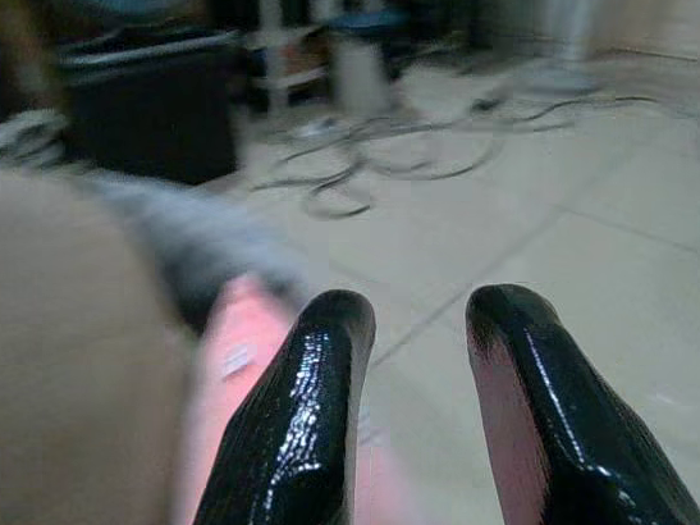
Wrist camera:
Distance from camera: which is greater, the spot at <1, 415> or the spot at <580, 369>? -> the spot at <1, 415>
Distance from camera: which is greater, the spot at <88, 428> or the spot at <152, 222>? -> the spot at <152, 222>
Distance from camera: which is greater, the spot at <248, 356> or the spot at <535, 305>? -> the spot at <248, 356>
Give me the direct distance from the spot at <152, 222> to the spot at <1, 415>. In centimeters, please. -> 32 cm
So how far away from us is the spot at <32, 482> in this picture? In centimeters, please. -> 25 cm
The spot at <88, 428> to the spot at <32, 482>, how far? In centimeters, please. -> 4 cm
